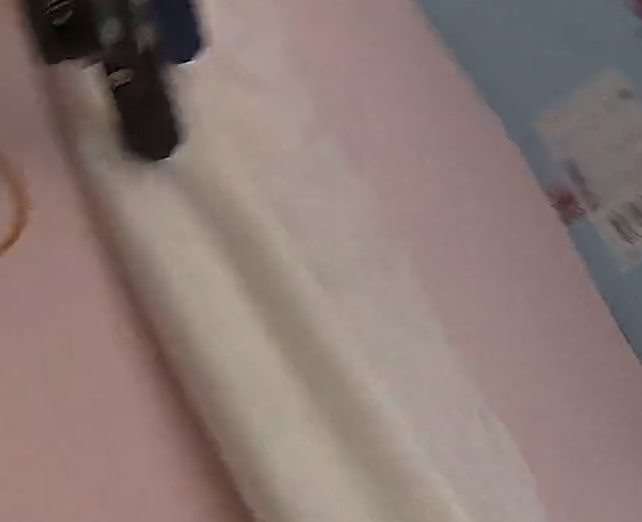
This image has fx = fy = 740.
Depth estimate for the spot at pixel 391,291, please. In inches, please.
About 11.4 in.
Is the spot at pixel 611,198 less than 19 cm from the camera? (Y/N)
N.
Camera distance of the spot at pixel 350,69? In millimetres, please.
About 394 mm.
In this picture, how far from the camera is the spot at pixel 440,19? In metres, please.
About 0.560 m.
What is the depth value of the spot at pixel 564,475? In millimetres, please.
About 302 mm.
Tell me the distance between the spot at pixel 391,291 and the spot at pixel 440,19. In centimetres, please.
About 34.2 cm.
